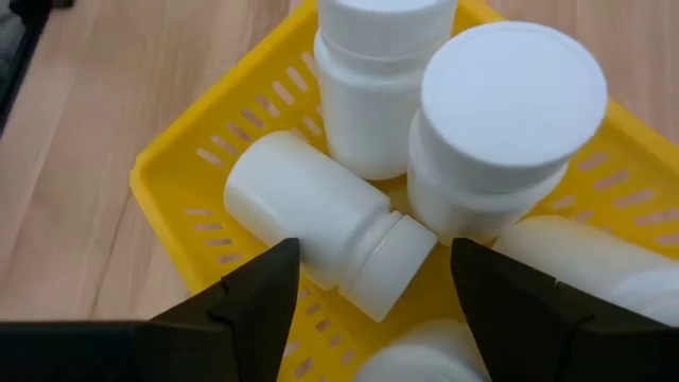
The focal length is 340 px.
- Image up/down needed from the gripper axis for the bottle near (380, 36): up
